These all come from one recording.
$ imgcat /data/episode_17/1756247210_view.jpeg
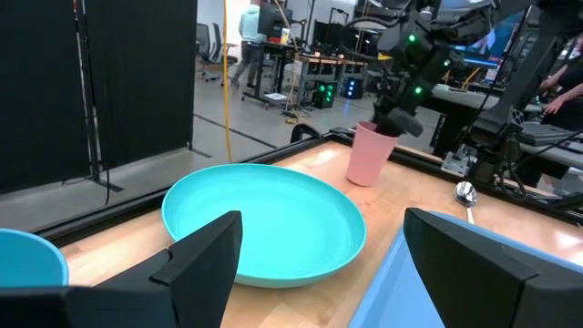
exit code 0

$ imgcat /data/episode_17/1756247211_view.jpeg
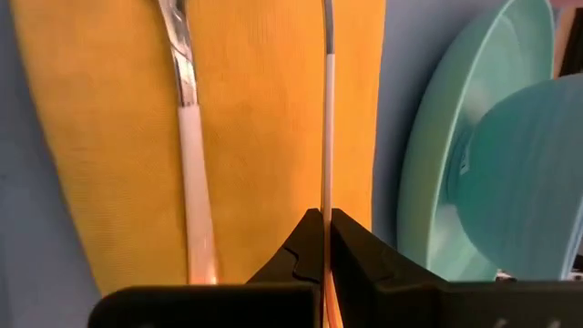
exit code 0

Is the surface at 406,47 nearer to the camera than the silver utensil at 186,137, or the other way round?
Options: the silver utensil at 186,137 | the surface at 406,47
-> the silver utensil at 186,137
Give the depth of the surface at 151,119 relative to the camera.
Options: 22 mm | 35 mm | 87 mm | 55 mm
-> 87 mm
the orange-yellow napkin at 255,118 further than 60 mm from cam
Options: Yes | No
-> Yes
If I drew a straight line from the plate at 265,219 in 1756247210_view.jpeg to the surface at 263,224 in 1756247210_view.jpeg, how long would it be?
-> 13 mm.
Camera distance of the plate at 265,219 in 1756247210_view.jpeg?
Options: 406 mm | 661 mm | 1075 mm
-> 406 mm
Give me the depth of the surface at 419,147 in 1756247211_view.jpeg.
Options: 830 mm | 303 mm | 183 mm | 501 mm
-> 183 mm
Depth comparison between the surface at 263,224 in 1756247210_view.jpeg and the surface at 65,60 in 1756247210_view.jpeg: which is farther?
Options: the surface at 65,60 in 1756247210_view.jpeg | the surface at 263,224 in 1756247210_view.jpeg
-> the surface at 65,60 in 1756247210_view.jpeg
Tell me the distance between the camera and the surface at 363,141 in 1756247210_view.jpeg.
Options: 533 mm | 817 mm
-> 533 mm
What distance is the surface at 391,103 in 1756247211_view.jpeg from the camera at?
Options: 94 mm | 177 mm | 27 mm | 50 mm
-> 177 mm
